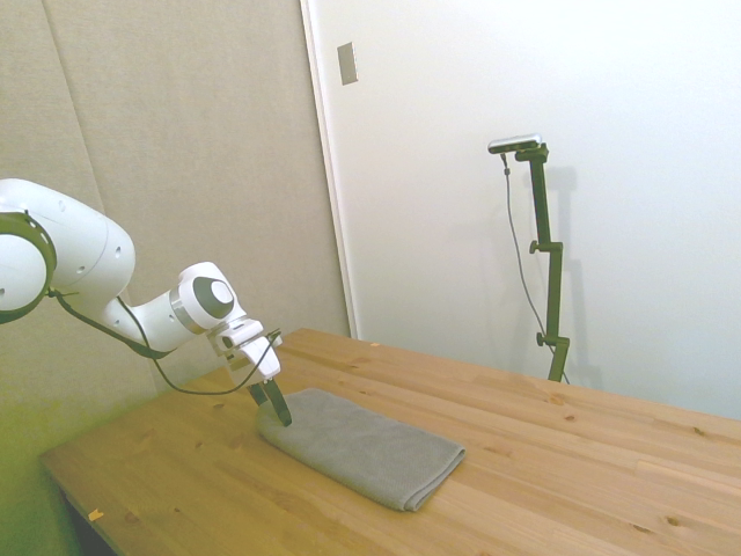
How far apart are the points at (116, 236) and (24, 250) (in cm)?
16.7
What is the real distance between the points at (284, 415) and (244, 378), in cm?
11.1
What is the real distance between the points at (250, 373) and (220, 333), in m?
0.10
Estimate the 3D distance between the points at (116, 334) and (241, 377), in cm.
26.0
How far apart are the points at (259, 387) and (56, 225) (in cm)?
52.2
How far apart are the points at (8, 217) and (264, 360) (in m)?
0.46
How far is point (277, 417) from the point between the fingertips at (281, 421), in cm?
3.7
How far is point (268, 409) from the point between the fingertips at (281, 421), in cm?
4.7
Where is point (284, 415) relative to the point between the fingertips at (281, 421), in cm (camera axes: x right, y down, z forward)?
1.2, -2.3, -3.9
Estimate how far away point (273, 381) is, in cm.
85.4
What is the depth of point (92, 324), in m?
0.68
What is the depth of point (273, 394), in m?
0.85
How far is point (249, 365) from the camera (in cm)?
84.6
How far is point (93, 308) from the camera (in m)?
0.63
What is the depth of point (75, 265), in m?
0.54
